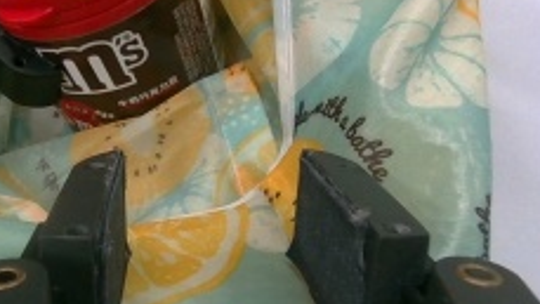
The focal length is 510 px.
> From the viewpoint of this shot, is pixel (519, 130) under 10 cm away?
nope
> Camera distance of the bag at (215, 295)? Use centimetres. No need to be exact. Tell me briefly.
Depth: 12 cm.
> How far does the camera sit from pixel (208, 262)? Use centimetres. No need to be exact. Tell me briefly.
12 cm, roughly.
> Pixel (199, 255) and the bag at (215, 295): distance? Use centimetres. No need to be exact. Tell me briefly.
Approximately 1 cm.
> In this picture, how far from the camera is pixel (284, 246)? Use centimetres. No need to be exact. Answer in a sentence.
It's about 11 cm away.
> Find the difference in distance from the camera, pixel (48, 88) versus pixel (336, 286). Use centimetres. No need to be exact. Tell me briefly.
Roughly 5 cm.
